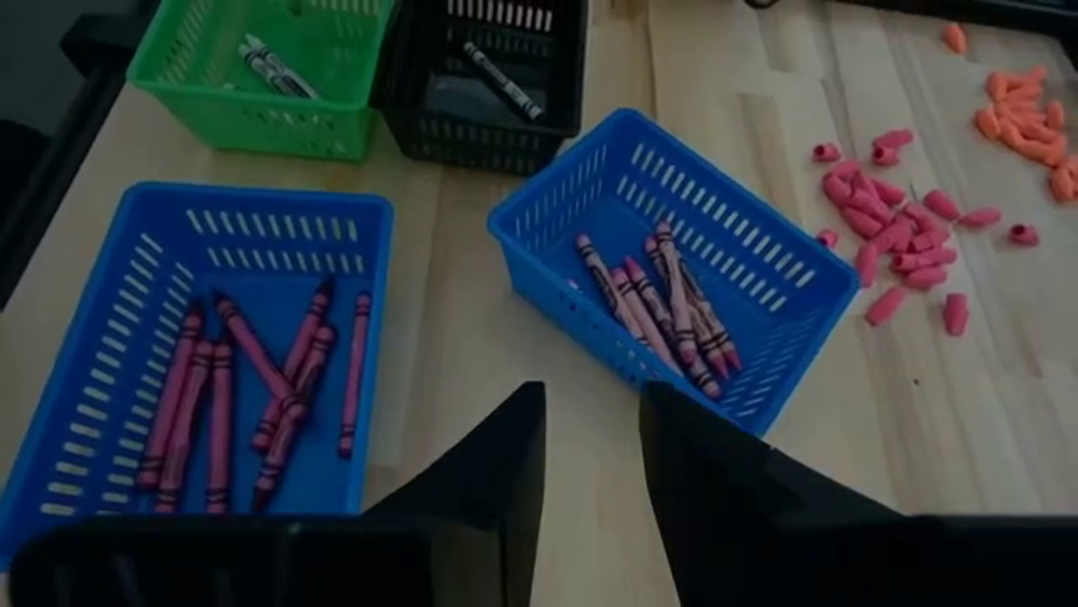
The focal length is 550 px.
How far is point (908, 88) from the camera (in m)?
0.432
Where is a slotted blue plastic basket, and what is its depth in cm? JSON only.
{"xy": [630, 179], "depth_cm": 32.0}
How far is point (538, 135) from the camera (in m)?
0.294
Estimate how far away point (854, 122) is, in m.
0.406
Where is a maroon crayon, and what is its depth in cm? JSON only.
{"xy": [152, 466], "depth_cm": 23.0}
